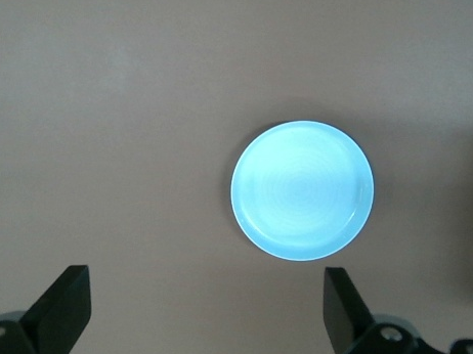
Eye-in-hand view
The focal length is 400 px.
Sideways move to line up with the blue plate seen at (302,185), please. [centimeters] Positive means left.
-10.4

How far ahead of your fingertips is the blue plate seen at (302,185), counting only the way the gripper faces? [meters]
0.362

